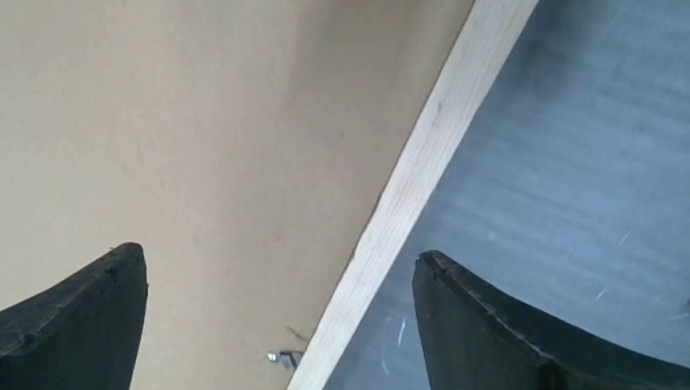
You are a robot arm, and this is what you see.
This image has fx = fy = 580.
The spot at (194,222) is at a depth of 25 cm.
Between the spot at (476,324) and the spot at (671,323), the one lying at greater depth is the spot at (671,323).
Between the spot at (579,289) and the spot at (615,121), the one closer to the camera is the spot at (615,121).
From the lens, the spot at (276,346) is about 28 cm away.
